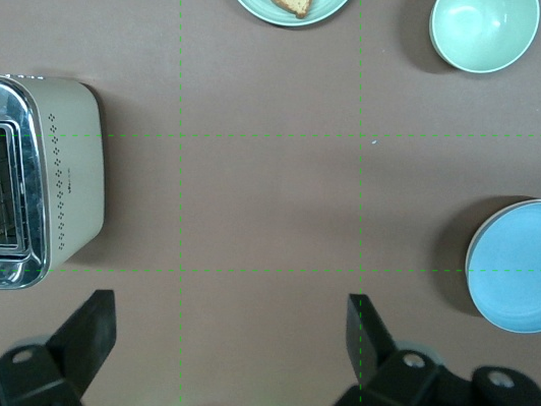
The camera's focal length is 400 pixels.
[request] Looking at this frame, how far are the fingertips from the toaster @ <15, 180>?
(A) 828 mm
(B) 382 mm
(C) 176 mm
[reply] B
